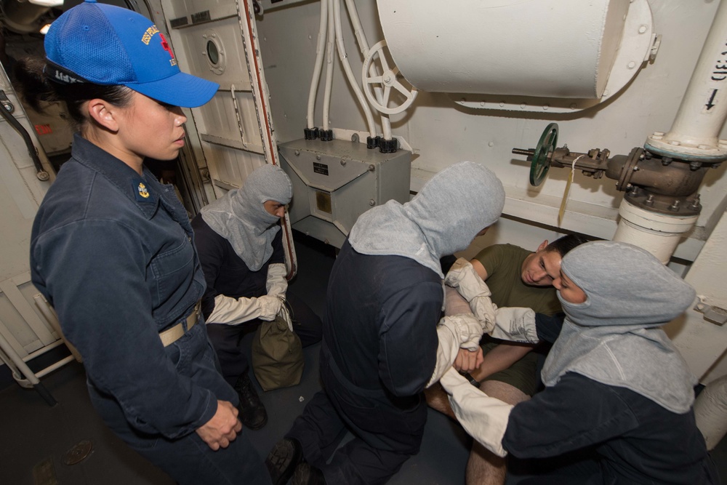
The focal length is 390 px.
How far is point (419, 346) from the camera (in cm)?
91.9
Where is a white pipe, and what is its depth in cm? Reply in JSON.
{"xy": [651, 230], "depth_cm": 101.9}
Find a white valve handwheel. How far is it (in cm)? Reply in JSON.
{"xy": [384, 82], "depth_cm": 143.8}
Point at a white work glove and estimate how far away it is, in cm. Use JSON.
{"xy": [478, 411], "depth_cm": 98.8}
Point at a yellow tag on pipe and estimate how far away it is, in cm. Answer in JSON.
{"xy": [567, 191], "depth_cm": 118.5}
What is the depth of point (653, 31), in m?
1.04
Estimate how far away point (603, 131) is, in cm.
122.6
